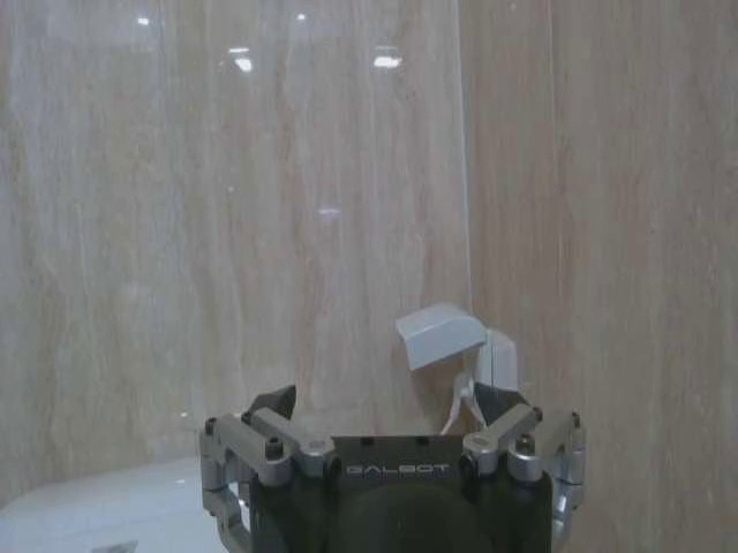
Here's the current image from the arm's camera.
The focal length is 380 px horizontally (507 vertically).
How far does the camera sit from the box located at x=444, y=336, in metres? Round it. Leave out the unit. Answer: 0.48
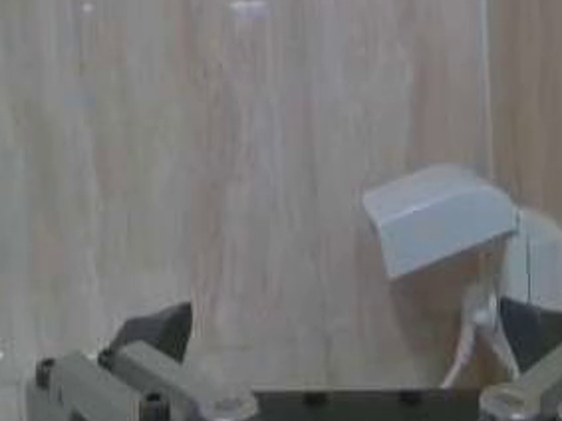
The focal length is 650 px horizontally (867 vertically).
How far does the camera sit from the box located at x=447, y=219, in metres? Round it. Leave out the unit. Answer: 0.48
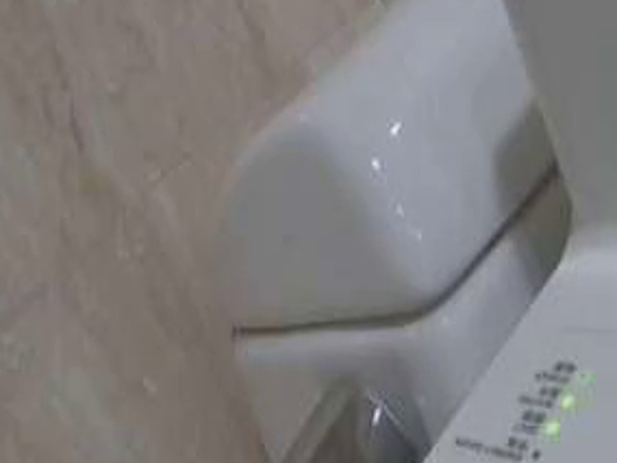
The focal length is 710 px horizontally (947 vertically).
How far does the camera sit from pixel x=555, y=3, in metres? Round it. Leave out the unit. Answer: 0.21
